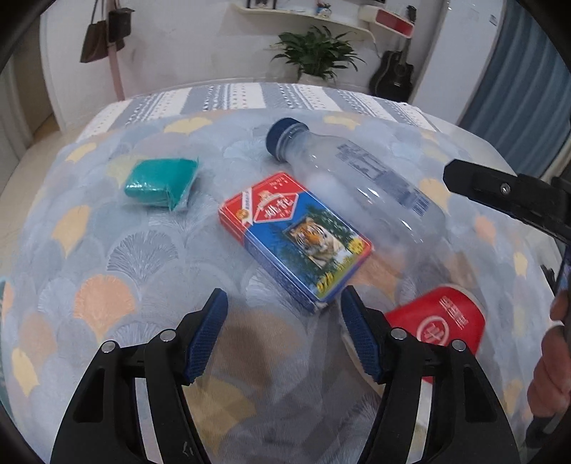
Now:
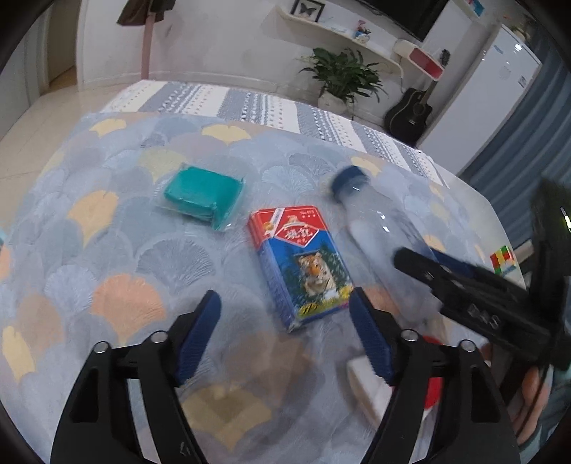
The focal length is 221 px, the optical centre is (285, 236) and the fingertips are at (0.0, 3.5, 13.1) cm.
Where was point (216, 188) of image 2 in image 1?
[169, 171]
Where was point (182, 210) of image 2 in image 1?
[142, 201]
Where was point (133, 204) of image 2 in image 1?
[103, 210]
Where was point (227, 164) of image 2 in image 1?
[187, 151]
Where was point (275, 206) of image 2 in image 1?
[240, 186]
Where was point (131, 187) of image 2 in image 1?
[100, 196]
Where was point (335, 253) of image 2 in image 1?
[326, 210]
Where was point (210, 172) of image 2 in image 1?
[163, 159]
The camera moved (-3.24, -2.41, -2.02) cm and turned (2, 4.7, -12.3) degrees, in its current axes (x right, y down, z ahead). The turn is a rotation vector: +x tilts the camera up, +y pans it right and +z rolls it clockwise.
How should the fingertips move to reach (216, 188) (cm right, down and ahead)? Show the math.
Match in image 1: (169, 171)
Lens distortion: too large to triangulate
Depth ≈ 15.2 cm
Right of the camera ≈ -5.0 cm
Down from the camera ≈ -3.5 cm
From the fingertips = (right, down, depth) − fingertips = (-5.0, -3.5, 15.2) − (0.0, 3.5, 13.1) = (-5.0, -7.0, 2.1) cm
Between the fingers? no
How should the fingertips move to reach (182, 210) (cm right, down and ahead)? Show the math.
Match in image 1: (142, 201)
Lens distortion: too large to triangulate
Depth ≈ 14.7 cm
Right of the camera ≈ -7.5 cm
Down from the camera ≈ -1.8 cm
From the fingertips = (right, down, depth) − fingertips = (-7.5, -1.8, 14.7) − (0.0, 3.5, 13.1) = (-7.5, -5.3, 1.6) cm
Between the fingers? no
